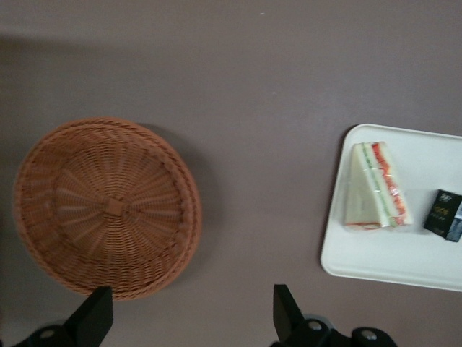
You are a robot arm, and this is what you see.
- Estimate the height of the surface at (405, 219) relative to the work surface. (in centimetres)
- approximately 10.2 cm
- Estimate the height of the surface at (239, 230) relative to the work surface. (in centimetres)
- approximately 0.0 cm
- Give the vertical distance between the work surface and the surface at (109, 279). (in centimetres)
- approximately 2.9 cm
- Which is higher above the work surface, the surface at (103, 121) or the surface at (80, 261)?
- the surface at (103, 121)
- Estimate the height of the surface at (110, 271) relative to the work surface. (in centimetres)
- approximately 2.1 cm
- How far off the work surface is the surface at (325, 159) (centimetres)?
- approximately 0.0 cm
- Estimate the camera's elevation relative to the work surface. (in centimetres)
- approximately 46.6 cm
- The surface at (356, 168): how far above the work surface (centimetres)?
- approximately 1.6 cm
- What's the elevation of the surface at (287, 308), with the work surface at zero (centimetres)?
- approximately 35.8 cm
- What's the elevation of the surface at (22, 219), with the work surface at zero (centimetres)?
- approximately 5.3 cm
